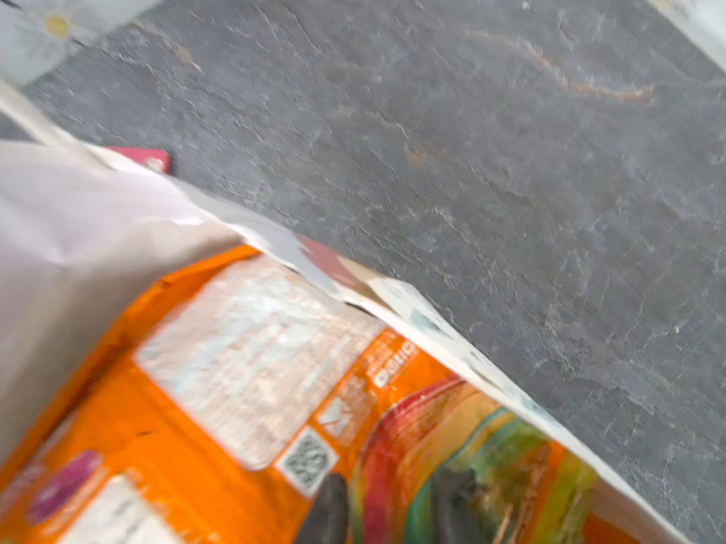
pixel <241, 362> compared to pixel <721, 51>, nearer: Pixel <241, 362>.
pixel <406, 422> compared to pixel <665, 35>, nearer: Pixel <406, 422>.
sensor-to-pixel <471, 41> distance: 39.3cm.
